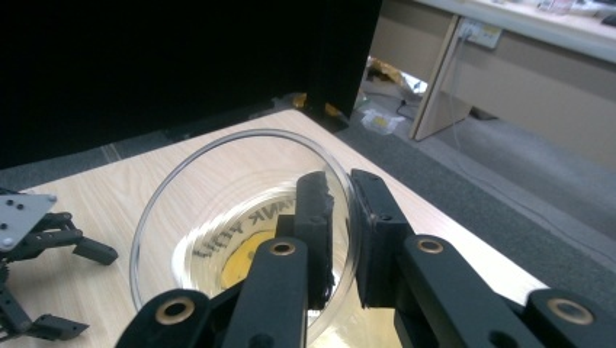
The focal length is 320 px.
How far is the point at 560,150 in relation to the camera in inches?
73.10

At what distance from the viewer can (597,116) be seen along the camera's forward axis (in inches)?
45.42

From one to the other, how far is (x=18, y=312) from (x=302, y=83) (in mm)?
1534

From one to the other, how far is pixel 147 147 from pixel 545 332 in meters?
1.630

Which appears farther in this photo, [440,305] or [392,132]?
[392,132]

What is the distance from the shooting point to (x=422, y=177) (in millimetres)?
1536

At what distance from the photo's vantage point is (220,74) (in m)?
1.377

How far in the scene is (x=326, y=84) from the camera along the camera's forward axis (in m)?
1.625

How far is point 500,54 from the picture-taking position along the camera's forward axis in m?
1.301

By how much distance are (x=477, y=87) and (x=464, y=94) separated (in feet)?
0.228

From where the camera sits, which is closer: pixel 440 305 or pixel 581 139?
pixel 440 305

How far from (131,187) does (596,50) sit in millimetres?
1444

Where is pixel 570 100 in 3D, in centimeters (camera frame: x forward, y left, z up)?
(119.4, -100.1, 27.9)

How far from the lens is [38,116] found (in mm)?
1107

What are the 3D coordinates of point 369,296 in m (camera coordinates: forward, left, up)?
(0.083, -0.016, -0.032)

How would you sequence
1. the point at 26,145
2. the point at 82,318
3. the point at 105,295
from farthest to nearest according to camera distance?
the point at 26,145 → the point at 105,295 → the point at 82,318

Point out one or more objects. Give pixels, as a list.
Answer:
- bowl [220, 218]

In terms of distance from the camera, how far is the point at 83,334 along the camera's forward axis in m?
0.302
